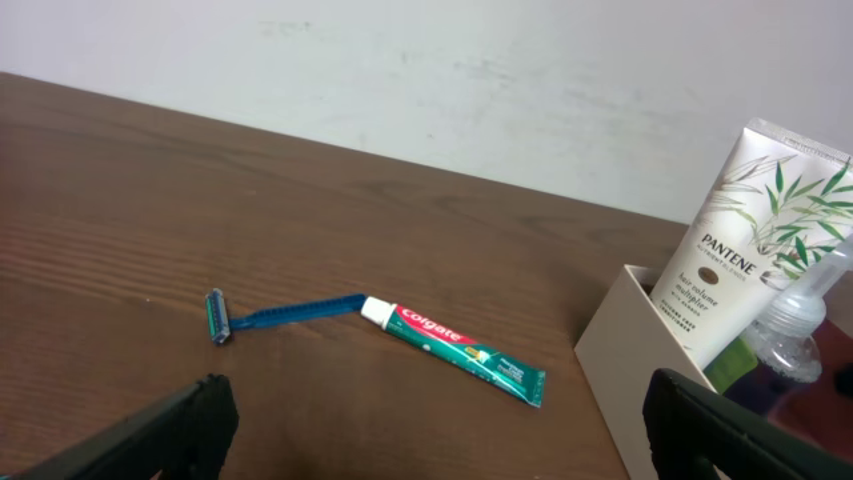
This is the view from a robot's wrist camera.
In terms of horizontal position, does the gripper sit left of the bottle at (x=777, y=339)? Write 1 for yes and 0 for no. 1
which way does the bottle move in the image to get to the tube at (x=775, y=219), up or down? Up.
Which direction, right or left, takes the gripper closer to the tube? Right.
